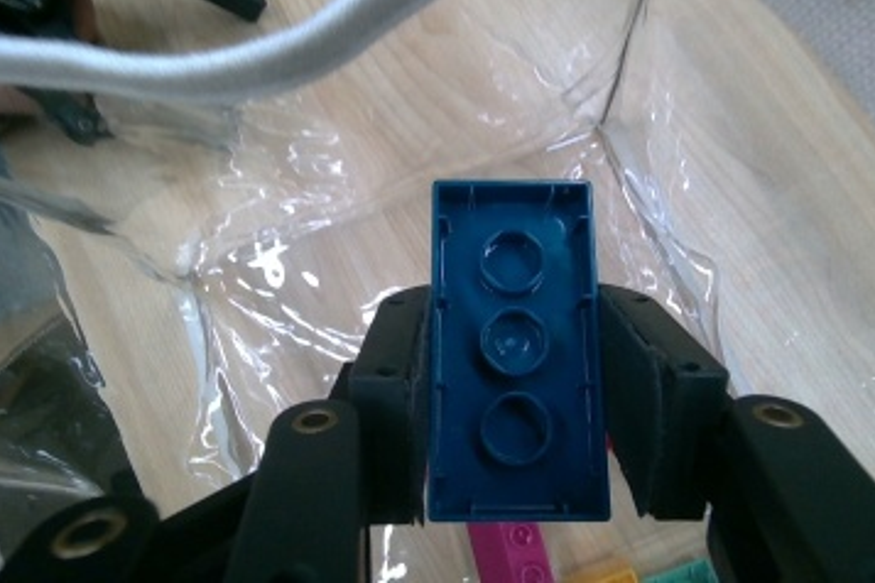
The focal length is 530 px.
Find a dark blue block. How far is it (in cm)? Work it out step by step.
Position in the image: (515, 439)
Edges: (519, 182), (519, 520)
Size in pixels = 520 - 182 = 338 px
Real size: about 6.3 cm
Distance = focal length * real size / size in pixels = 530 * 6.3 / 338 = 9.9 cm
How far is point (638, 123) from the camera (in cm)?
28.0
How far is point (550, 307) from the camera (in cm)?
10.2
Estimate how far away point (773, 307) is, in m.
0.259
